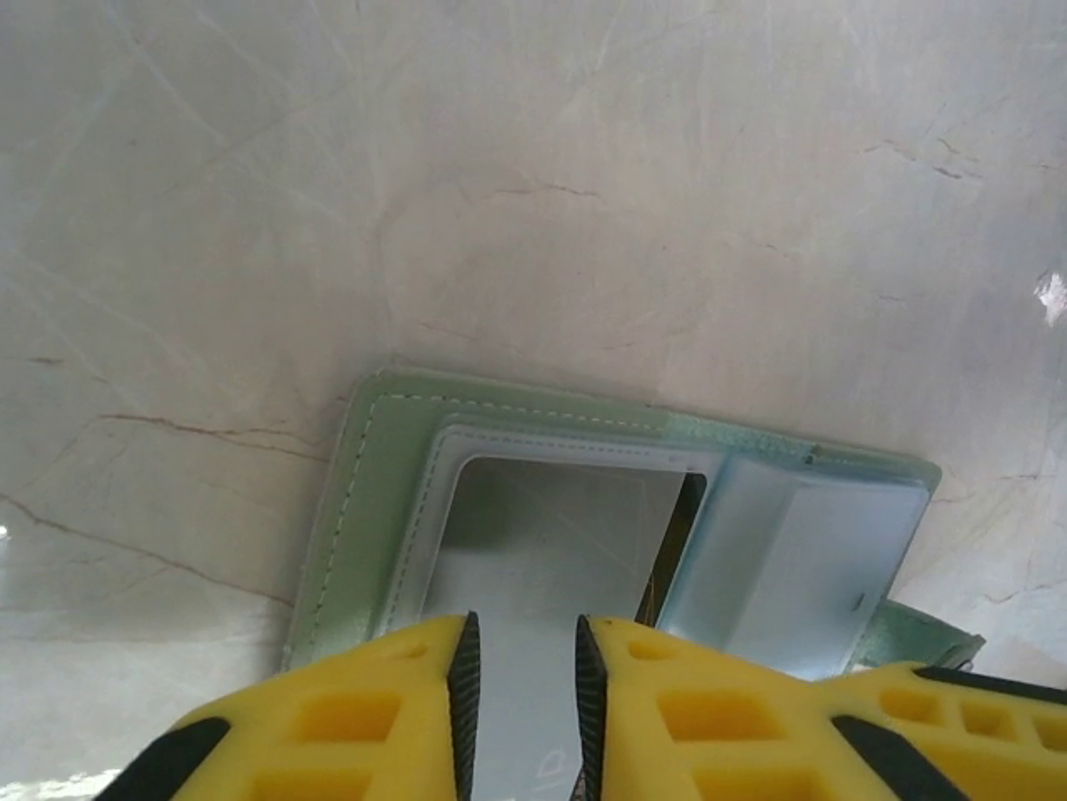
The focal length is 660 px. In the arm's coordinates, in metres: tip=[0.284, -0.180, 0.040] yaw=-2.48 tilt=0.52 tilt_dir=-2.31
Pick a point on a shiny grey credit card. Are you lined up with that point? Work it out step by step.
Shiny grey credit card: at (551, 551)
Going straight down, the gripper lands at: (480, 590)
Error right in the image ≈ 0.013 m
Error up in the image ≈ 0.004 m
Image right, in the arm's axes = (cos(yaw), sin(yaw)) = (cos(-2.48), sin(-2.48)) = (-0.789, -0.614)
Image up, in the arm's axes = (-sin(yaw), cos(yaw)) = (0.614, -0.789)
Move = error right × image right + error up × image up = 0.013 × (-0.789, -0.614) + 0.004 × (0.614, -0.789) = (-0.008, -0.011) m
Goal = tip + move = (0.284, -0.180) + (-0.008, -0.011) = (0.276, -0.191) m
Length of the move = √((-0.008)² + (-0.011)²) = 0.014 m
Lined up (within 0.02 m)? 0.014 < 0.02, so yes
